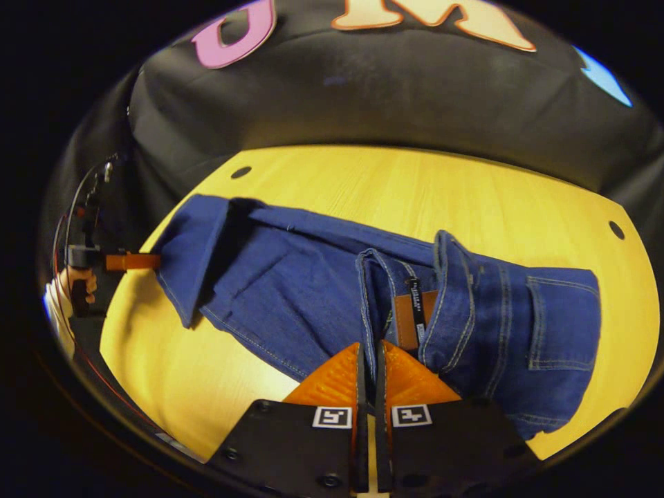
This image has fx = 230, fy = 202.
### Which sits in front relative to the camera, the surface at [237, 201] or the waist at [377, 303]?
the waist at [377, 303]

### Camera-to-surface at [404, 354] range, in mm?
107 mm

### So how much further back is the surface at [220, 364] than the surface at [384, 377], then, in mm?
103 mm

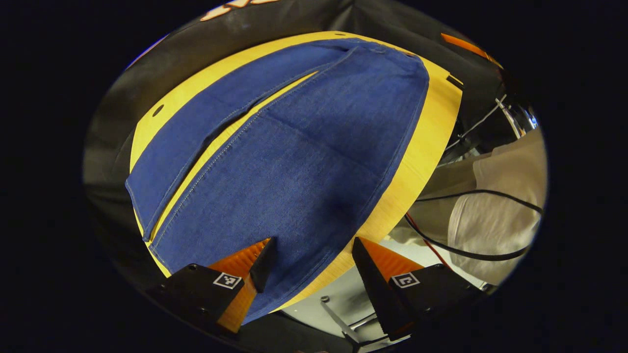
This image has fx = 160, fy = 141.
### Which sits in front relative to the camera, the surface at [286, 262] or the yellow wooden table at [422, 152]?
the surface at [286, 262]

### Camera-to-surface at [257, 166] range, in mm?
154 mm

### So how much further back is the surface at [395, 161] than the surface at [307, 280], then, in mm?
35 mm

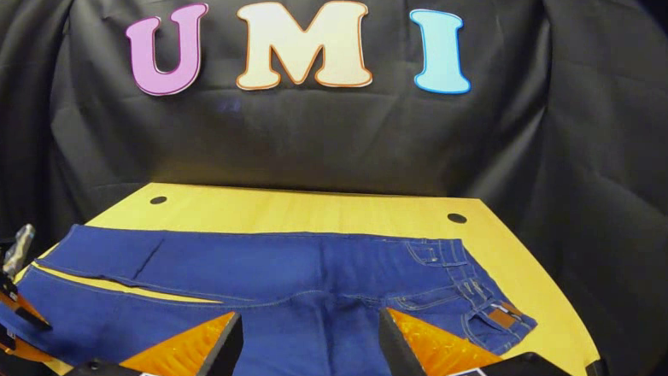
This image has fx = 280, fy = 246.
### Which sits in front relative to the camera, the jeans at [293, 302] or the table at [310, 212]?
the jeans

### Camera-to-surface at [168, 48] range, in mm?
525 mm

### So how much further back is the surface at [431, 179] than the surface at [249, 361], then, in mm?
449 mm

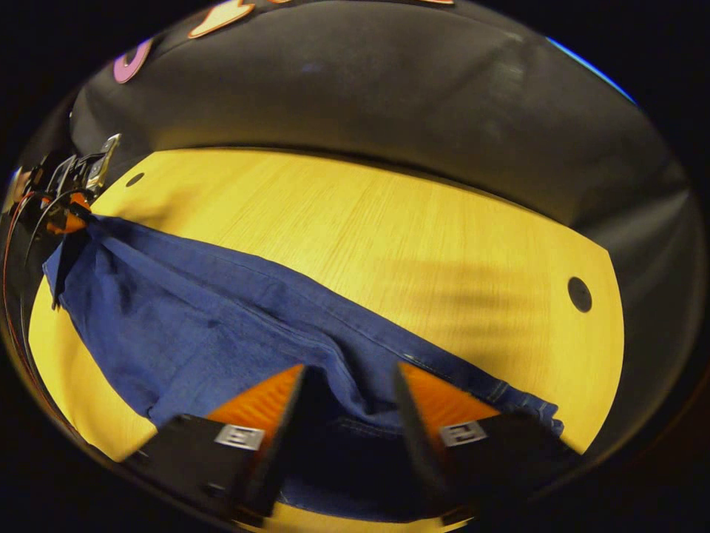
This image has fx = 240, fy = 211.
### Which sits in front relative to the camera, the surface at [226, 344] or the surface at [226, 280]?
the surface at [226, 344]

### Camera-to-surface at [334, 370] range, in mm?
138 mm

